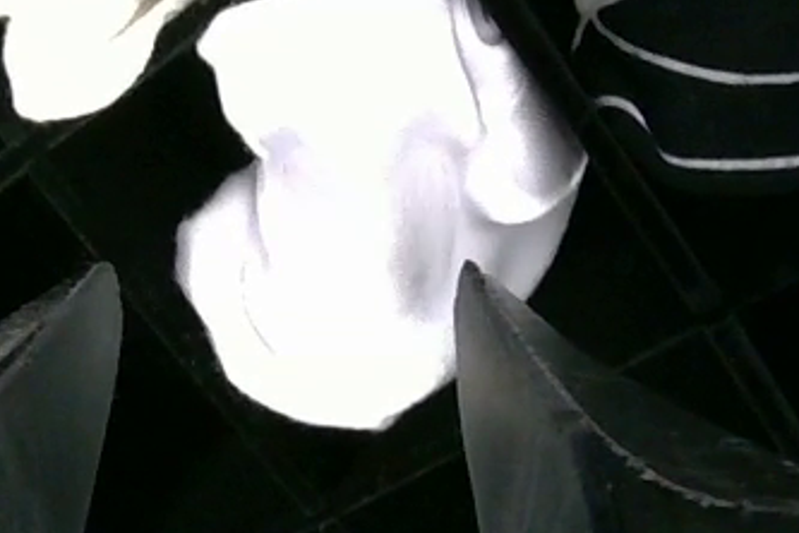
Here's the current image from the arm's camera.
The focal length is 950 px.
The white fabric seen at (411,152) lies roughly 30 mm from the fingertips.
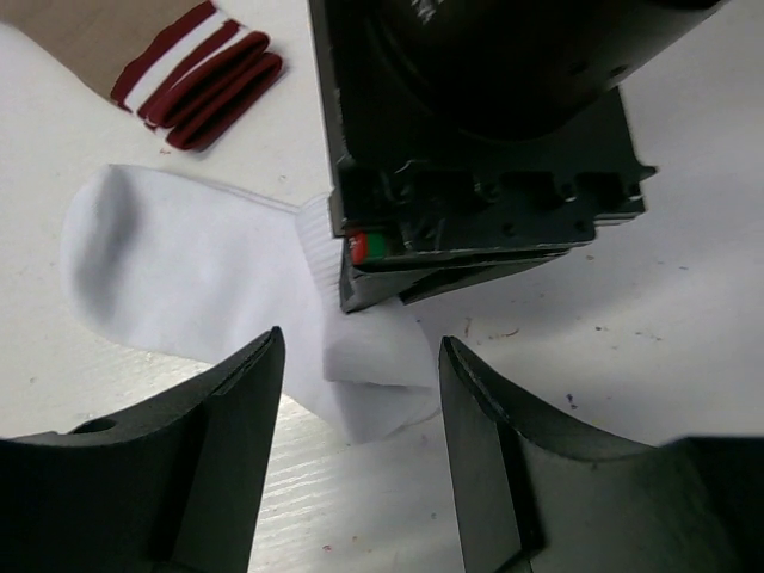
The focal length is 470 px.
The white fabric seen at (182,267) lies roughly 118 mm from the fingertips.
